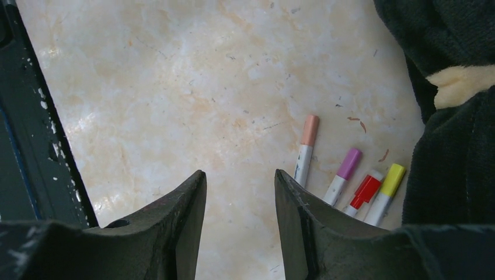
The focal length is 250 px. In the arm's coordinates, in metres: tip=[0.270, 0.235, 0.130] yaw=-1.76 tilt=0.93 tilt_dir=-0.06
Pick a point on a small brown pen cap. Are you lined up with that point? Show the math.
Small brown pen cap: at (312, 122)
Where the gripper would land if it went straight down: (261, 167)
Error right in the image ~ 0.051 m
Error up in the image ~ 0.044 m
Image right, in the arm's axes = (cos(yaw), sin(yaw)) = (cos(-1.76), sin(-1.76)) = (-0.188, -0.982)
Image up, in the arm's axes = (-sin(yaw), cos(yaw)) = (0.982, -0.188)
Move = error right * image right + error up * image up = 0.051 * (-0.188, -0.982) + 0.044 * (0.982, -0.188) = (0.034, -0.058) m
Target = tip + move = (0.270, 0.235) + (0.034, -0.058) = (0.304, 0.177) m
Distance to move = sqrt(0.034**2 + (-0.058)**2) = 0.067 m
Lined up (within 0.02 m)? 0.067 >= 0.02, so no
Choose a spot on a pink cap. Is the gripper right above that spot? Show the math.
Pink cap: at (353, 157)
Where the gripper would land if it went straight down: (261, 167)
Error right in the image ~ 0.089 m
Error up in the image ~ 0.011 m
Image right, in the arm's axes = (cos(yaw), sin(yaw)) = (cos(-1.76), sin(-1.76)) = (-0.188, -0.982)
Image up, in the arm's axes = (-sin(yaw), cos(yaw)) = (0.982, -0.188)
Move = error right * image right + error up * image up = 0.089 * (-0.188, -0.982) + 0.011 * (0.982, -0.188) = (-0.006, -0.089) m
Target = tip + move = (0.270, 0.235) + (-0.006, -0.089) = (0.264, 0.146) m
Distance to move = sqrt((-0.006)**2 + (-0.089)**2) = 0.089 m
Lined up (within 0.02 m)? 0.089 >= 0.02, so no
